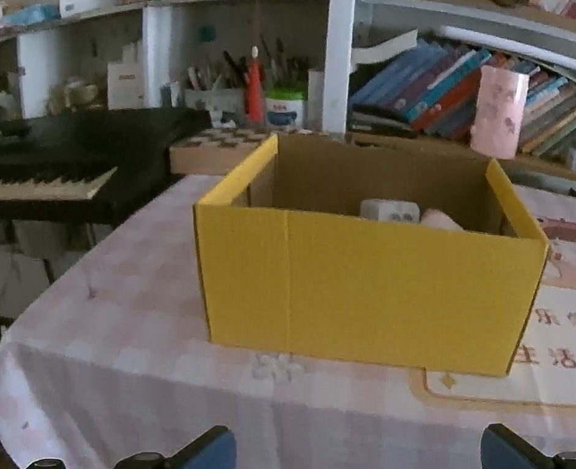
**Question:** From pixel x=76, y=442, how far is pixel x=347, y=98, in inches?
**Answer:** My estimate is 28.9 in.

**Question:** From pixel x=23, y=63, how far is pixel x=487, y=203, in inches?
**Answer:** My estimate is 44.4 in.

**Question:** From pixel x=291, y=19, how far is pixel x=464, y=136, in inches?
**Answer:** My estimate is 19.1 in.

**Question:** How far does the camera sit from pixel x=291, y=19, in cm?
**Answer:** I'd say 99.3 cm.

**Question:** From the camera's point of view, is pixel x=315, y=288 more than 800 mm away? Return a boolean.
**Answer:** false

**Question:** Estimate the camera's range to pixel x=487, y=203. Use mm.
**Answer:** Maybe 441 mm.

